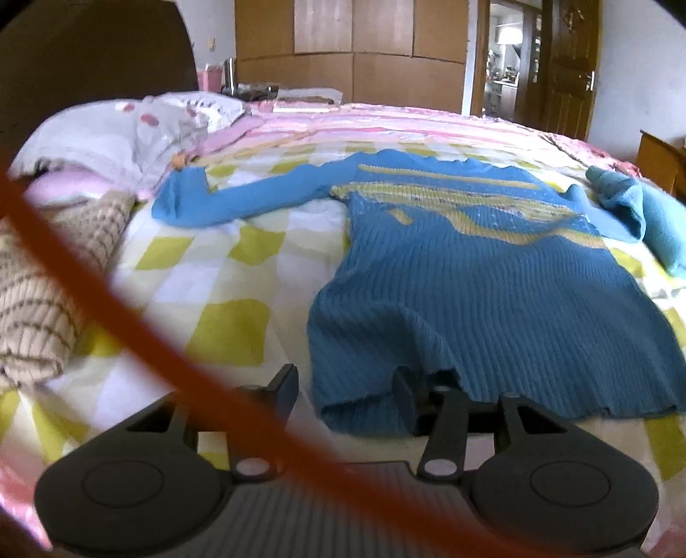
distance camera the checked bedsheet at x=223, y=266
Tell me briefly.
The camera is 25.9 cm from the checked bedsheet at x=223, y=266.
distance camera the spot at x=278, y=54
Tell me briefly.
The camera is 173.7 cm from the spot at x=278, y=54.
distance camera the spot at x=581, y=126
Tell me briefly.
The camera is 181.3 cm from the spot at x=581, y=126.
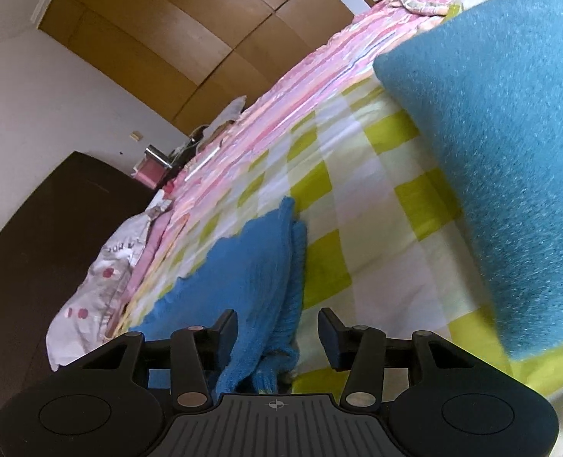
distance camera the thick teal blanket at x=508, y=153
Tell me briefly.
The camera is 8.5 cm from the thick teal blanket at x=508, y=153.
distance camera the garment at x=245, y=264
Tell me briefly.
The camera is 28.1 cm from the garment at x=245, y=264.
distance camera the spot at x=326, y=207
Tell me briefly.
The camera is 26.3 cm from the spot at x=326, y=207.
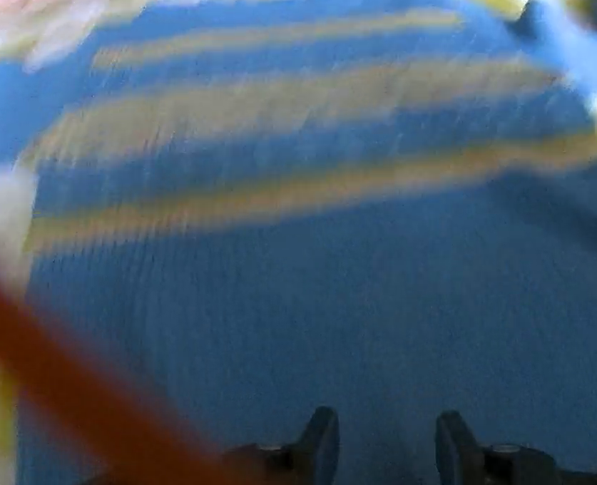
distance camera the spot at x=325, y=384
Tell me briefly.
The camera is 18.9 cm from the spot at x=325, y=384.
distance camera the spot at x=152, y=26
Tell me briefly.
The camera is 37.2 cm from the spot at x=152, y=26.
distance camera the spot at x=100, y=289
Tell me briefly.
The camera is 22.4 cm from the spot at x=100, y=289.
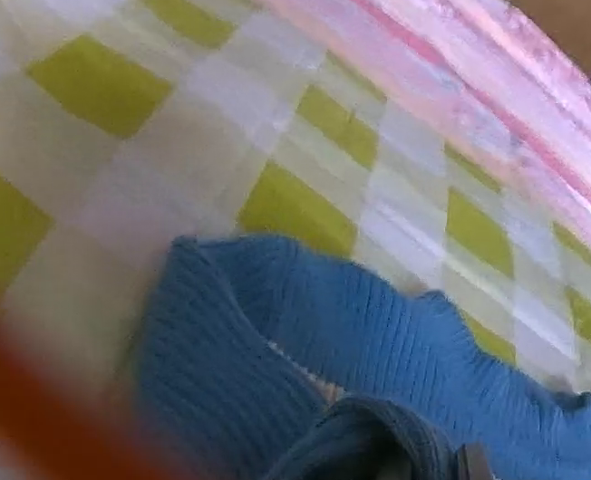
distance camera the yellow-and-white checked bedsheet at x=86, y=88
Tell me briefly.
The camera is 27.1 cm from the yellow-and-white checked bedsheet at x=86, y=88.
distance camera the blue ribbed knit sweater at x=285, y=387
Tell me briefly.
The camera is 18.7 cm from the blue ribbed knit sweater at x=285, y=387.
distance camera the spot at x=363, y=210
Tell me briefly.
The camera is 34.3 cm from the spot at x=363, y=210.
